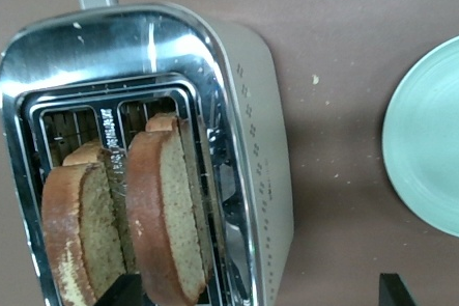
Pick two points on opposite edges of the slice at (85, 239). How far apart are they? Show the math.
True size ≈ 4.0 cm
Edge pixels: (45, 247), (117, 233)
Size in the image = sqrt((117 - 45)^2 + (247 - 233)^2) = 73 px
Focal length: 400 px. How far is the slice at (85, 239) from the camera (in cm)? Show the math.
Distance = focal length * true size / size in the image = 400 * 4.0 / 73 = 21.9 cm
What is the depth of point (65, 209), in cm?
20.7
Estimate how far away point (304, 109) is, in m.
0.407
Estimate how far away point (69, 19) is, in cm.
23.2
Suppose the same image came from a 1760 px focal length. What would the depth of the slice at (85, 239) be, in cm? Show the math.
Distance = focal length * true size / size in the image = 1760 * 4.0 / 73 = 96.4 cm
